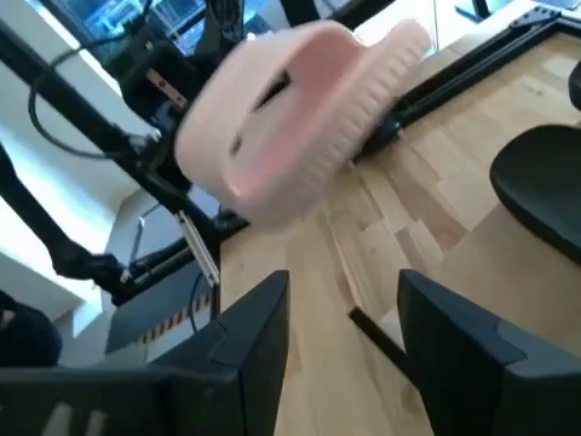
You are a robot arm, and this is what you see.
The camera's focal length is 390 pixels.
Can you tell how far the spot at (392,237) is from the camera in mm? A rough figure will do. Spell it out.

Five hundred sixty-six millimetres.

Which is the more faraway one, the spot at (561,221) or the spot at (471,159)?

The spot at (471,159).

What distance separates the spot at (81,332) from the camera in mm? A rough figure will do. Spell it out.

Two thousand nine hundred seventy-five millimetres.

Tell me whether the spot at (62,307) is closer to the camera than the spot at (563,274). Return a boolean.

False

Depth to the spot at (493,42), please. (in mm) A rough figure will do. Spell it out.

Seven hundred five millimetres.

